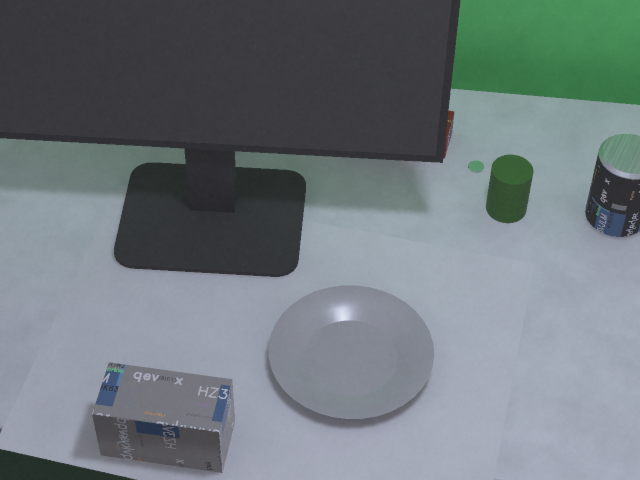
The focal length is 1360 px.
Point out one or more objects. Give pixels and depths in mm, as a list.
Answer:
- monitor (227, 105): 1504 mm
- cylinder (509, 188): 1612 mm

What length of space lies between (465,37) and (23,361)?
29.16 inches

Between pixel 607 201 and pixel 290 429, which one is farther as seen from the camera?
pixel 607 201

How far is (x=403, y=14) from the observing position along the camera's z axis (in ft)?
4.564

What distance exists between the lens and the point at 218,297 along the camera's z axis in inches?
62.11

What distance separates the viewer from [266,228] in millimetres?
1635

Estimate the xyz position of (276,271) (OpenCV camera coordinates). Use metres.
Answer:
(-0.051, 0.037, 1.591)

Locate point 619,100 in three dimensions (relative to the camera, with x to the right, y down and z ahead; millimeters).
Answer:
(416, -194, 1888)

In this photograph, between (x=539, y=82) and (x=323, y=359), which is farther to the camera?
(x=539, y=82)

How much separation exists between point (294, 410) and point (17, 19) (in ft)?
1.674

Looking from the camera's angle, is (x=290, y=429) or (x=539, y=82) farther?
(x=539, y=82)

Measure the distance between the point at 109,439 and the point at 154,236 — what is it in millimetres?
304

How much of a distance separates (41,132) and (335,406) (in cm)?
46.1

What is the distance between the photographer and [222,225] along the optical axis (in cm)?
163.8

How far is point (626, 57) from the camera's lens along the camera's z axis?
1830mm

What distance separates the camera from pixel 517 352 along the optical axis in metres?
1.529

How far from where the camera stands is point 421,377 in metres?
1.485

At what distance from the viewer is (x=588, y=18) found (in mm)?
1789
